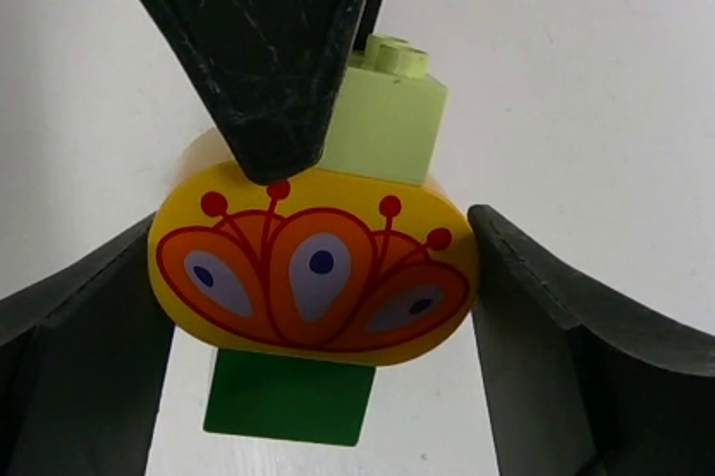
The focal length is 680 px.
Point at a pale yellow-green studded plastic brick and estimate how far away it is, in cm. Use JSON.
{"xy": [385, 122], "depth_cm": 12.3}
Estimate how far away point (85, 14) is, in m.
0.399
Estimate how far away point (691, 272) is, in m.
0.497
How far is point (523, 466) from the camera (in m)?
0.103
